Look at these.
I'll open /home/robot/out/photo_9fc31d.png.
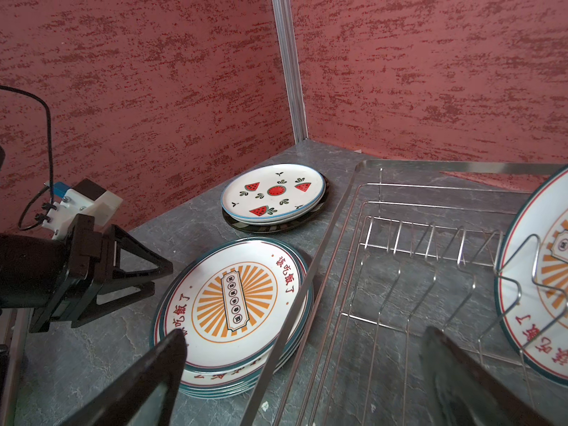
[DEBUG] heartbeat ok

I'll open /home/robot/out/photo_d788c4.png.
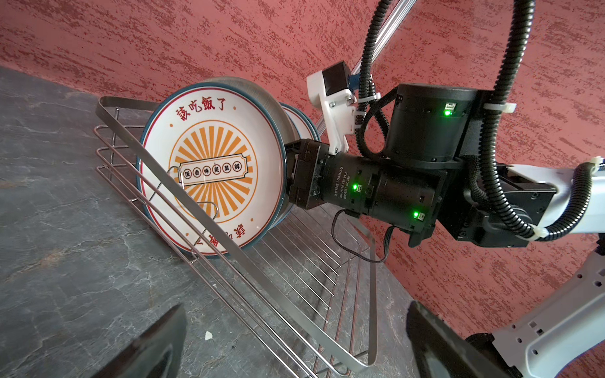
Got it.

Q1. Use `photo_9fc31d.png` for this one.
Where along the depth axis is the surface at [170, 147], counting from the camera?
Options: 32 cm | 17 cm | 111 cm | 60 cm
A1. 60 cm

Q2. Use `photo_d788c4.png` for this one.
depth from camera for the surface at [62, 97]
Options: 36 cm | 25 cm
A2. 36 cm

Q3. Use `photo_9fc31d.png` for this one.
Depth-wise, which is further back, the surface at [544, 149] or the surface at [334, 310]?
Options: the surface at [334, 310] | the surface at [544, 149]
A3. the surface at [544, 149]

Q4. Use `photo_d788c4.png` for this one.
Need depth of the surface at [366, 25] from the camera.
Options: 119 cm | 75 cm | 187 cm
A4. 75 cm

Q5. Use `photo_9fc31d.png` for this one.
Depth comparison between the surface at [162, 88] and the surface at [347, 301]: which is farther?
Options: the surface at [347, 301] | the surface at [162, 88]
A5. the surface at [162, 88]

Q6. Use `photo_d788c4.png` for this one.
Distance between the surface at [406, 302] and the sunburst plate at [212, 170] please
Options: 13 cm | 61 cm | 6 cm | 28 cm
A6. 61 cm

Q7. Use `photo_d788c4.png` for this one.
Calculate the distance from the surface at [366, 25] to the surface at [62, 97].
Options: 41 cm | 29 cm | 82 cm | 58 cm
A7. 82 cm

